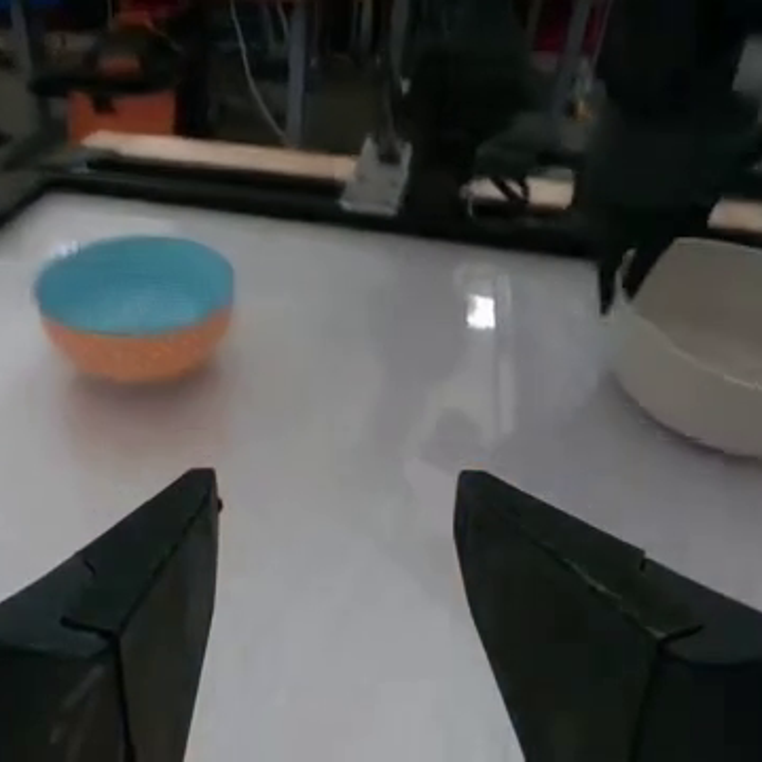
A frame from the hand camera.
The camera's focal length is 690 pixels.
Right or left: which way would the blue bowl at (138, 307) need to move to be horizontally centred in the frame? Right
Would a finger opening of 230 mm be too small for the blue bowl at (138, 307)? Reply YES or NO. NO
